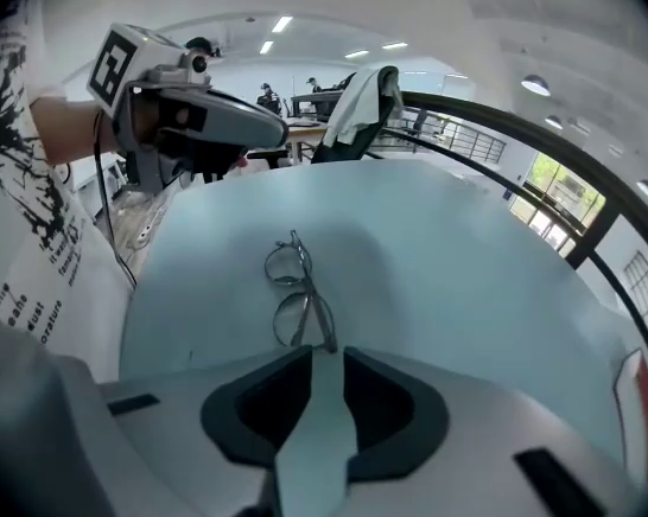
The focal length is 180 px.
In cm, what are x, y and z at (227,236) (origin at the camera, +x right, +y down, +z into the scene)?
(-14.4, -3.3, 24.9)

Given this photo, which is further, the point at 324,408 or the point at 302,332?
the point at 302,332

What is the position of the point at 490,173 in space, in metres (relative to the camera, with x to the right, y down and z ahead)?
(0.655, -0.341, 0.509)

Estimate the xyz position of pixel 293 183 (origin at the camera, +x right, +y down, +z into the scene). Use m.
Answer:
(-0.067, -0.165, 0.374)

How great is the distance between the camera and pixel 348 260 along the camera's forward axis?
0.220 metres

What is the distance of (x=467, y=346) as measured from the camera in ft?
0.454

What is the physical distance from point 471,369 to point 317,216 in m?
0.281

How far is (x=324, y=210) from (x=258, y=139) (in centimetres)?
19.3

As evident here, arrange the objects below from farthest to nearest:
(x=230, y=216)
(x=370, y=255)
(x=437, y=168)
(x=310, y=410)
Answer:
1. (x=437, y=168)
2. (x=230, y=216)
3. (x=370, y=255)
4. (x=310, y=410)

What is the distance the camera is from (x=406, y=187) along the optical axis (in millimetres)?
377

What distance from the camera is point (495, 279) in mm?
195

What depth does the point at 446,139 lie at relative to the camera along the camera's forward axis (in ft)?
13.418

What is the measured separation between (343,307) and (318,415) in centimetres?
9.9

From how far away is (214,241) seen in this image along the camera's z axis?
0.796 feet

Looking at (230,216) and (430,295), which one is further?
(230,216)

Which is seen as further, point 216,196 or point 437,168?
point 437,168

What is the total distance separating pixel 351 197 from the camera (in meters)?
0.332

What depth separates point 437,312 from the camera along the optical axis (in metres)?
0.167

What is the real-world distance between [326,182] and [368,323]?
0.321 meters

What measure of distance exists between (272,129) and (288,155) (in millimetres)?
1102

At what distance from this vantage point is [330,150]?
2.715ft

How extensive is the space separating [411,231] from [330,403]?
251 mm

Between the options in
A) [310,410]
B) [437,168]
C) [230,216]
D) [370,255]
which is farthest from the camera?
[437,168]
